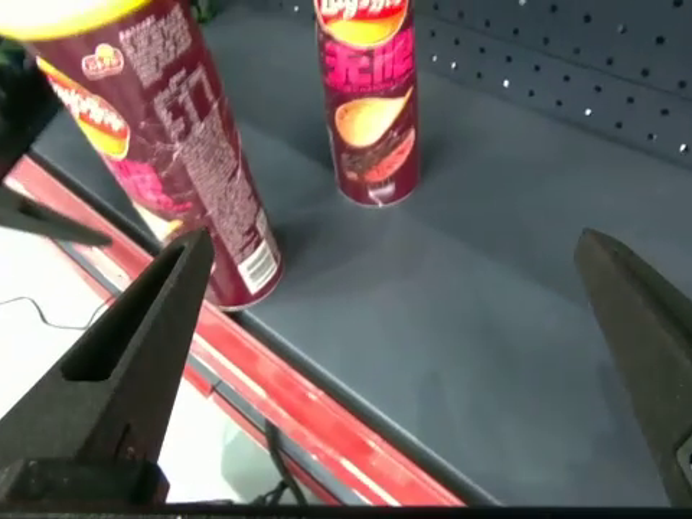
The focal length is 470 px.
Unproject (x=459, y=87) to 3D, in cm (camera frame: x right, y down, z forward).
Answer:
(10.2, -15.7, 42.9)

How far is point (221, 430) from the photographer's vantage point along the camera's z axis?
1.166 metres

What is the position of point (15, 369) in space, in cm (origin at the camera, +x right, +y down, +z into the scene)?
(-98.2, 32.8, 141.4)

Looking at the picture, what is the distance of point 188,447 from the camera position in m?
1.162

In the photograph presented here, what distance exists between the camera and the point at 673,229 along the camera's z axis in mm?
322

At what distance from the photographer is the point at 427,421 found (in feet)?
0.856

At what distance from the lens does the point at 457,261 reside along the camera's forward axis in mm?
320

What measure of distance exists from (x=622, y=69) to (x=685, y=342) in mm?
326

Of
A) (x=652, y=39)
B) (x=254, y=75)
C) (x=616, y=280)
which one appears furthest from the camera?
(x=254, y=75)

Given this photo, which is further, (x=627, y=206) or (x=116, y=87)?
(x=627, y=206)

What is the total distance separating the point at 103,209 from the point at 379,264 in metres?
0.231

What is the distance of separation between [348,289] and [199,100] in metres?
0.162

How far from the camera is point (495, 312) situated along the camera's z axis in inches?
11.65

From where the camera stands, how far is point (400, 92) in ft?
0.906

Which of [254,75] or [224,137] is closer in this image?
[224,137]

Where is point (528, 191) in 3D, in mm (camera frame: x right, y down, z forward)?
(136, -51, 351)

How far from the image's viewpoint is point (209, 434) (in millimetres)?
1168

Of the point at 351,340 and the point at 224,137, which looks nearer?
the point at 224,137

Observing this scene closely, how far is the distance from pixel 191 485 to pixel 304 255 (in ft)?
3.299

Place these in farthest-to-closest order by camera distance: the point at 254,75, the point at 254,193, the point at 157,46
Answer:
1. the point at 254,75
2. the point at 254,193
3. the point at 157,46

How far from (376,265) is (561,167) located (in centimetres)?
16.8

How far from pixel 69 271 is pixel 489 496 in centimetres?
165.1

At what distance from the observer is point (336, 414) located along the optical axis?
274 mm
